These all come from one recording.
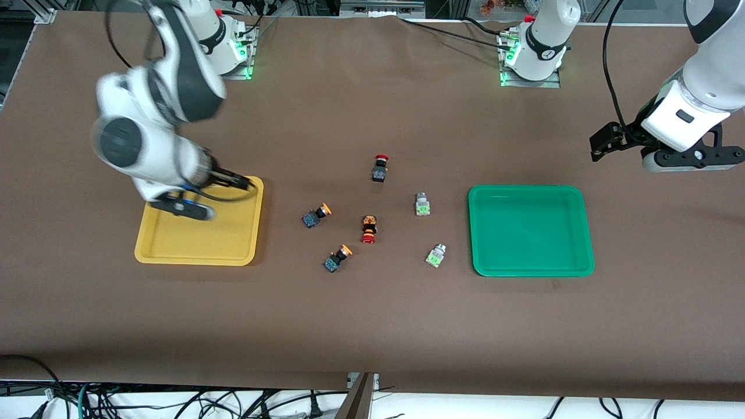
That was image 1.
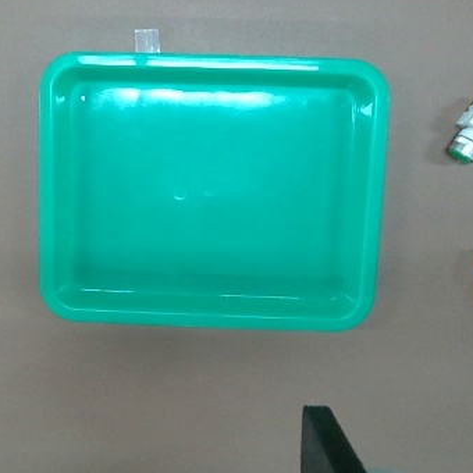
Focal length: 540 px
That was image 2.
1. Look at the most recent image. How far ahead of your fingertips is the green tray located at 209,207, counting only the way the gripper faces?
15.4 in in the pointing direction.
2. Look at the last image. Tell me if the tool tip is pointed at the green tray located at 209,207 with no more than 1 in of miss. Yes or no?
no
